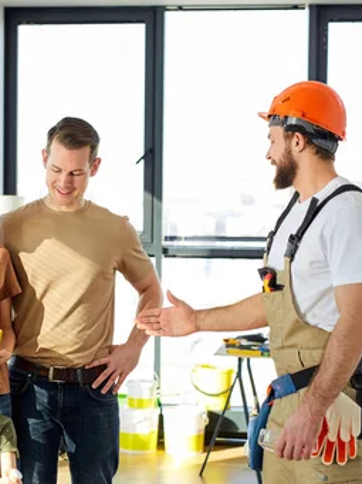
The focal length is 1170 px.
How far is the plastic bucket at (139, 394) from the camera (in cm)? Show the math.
Edges: (126, 397), (157, 397)
Actual size ~ 18.3 cm
Size in pixels = 157 - 126 = 31 px
Distance = focal length * actual size / size in pixels = 1170 * 18.3 / 31 = 690.7 cm
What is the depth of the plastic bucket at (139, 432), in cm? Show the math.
Edges: (139, 409), (139, 452)
Actual size ~ 25.3 cm
Size in pixels = 452 - 409 = 43 px
Distance = focal length * actual size / size in pixels = 1170 * 25.3 / 43 = 688.4 cm
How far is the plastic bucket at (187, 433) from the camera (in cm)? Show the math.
Edges: (184, 404), (184, 457)
Actual size ~ 30.4 cm
Size in pixels = 457 - 404 = 53 px
Distance = focal length * actual size / size in pixels = 1170 * 30.4 / 53 = 671.1 cm
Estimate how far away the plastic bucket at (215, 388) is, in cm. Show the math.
Edges: (212, 364), (212, 411)
Actual size ~ 27.9 cm
Size in pixels = 411 - 364 = 47 px
Distance = focal length * actual size / size in pixels = 1170 * 27.9 / 47 = 694.5 cm
